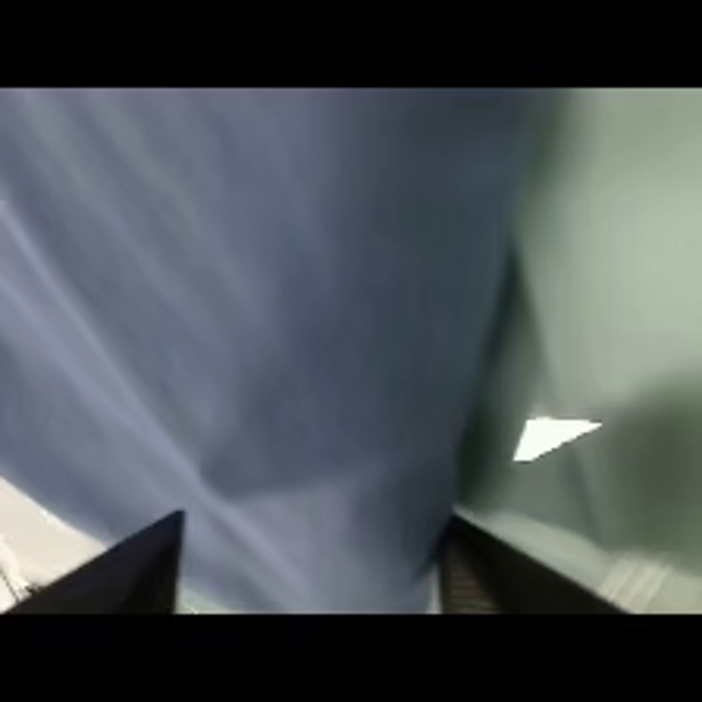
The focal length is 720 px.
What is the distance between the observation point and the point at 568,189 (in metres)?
0.108

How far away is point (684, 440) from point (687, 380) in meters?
0.012

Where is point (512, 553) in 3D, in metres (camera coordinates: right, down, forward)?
(0.047, 0.037, 0.163)

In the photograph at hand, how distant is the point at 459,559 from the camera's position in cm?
17.4

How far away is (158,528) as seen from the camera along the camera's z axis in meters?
0.178

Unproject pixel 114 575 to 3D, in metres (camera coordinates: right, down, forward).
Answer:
(-0.039, 0.038, 0.149)

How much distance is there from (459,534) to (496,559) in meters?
0.017

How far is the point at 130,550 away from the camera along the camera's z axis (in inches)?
6.44

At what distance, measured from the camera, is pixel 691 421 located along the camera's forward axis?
0.119 meters

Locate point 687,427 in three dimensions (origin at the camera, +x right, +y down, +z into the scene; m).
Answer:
(0.064, 0.006, 0.120)

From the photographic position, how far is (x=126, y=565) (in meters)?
0.154

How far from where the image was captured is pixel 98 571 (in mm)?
150

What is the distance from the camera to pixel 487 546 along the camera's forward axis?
16.3cm

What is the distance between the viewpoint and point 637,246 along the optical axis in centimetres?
10.6
